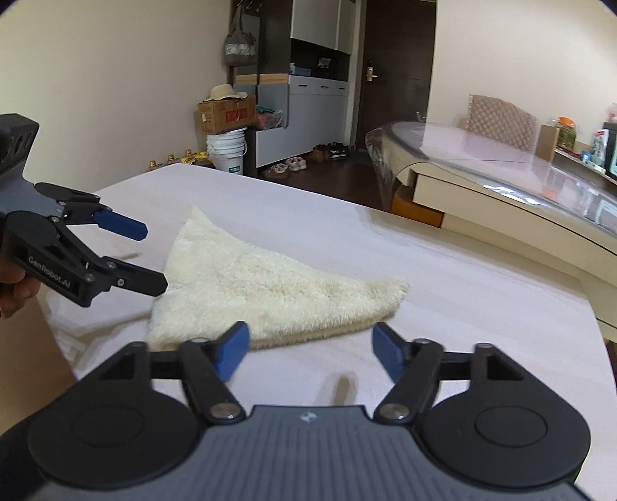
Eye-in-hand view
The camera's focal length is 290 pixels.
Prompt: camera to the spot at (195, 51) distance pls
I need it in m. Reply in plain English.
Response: Relative to the camera, the spot at (195, 51) sits at a depth of 1.588 m.

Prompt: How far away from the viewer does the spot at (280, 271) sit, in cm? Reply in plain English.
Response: The range from the camera to the spot at (280, 271) is 23.4 cm.

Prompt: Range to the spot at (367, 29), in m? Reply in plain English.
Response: The spot at (367, 29) sits 2.607 m from the camera.

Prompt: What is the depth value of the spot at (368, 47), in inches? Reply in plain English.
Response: The depth of the spot at (368, 47) is 107.5 in.

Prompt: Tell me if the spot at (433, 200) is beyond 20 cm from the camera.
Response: yes

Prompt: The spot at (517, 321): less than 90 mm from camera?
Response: no

